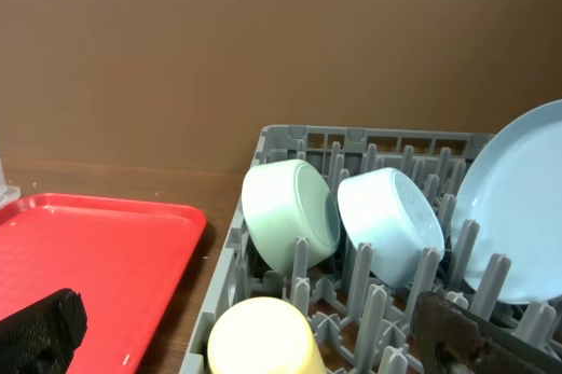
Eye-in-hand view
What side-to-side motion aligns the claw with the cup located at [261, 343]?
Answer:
right: 0.7 cm
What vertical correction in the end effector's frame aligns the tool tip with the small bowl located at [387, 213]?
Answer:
down: 8.1 cm
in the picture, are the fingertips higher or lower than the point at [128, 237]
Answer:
lower
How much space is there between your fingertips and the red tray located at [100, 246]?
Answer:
about 39.2 cm
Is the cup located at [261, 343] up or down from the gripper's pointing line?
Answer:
down
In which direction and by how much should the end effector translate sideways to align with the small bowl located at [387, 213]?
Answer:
right: 12.0 cm
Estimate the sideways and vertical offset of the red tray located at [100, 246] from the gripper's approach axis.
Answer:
left: 18.5 cm, down: 18.8 cm
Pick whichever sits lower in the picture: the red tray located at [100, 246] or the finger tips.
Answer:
the finger tips
